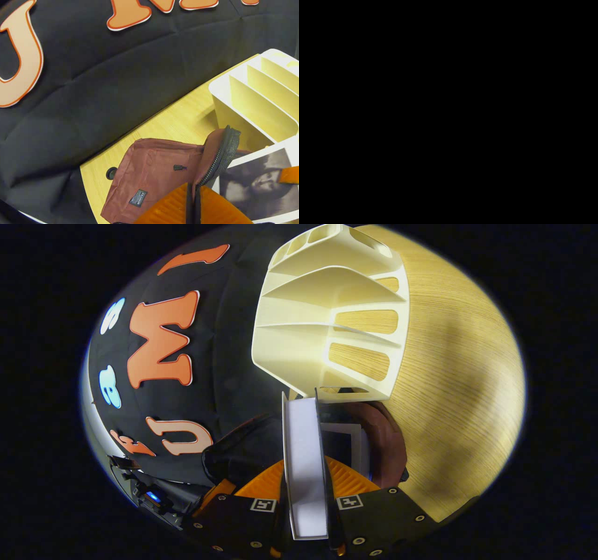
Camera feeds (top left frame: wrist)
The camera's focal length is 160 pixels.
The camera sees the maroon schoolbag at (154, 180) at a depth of 13 inches.
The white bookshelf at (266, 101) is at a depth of 11 inches.
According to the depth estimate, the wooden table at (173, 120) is 22 inches from the camera.
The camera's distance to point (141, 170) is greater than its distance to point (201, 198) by 10 inches.
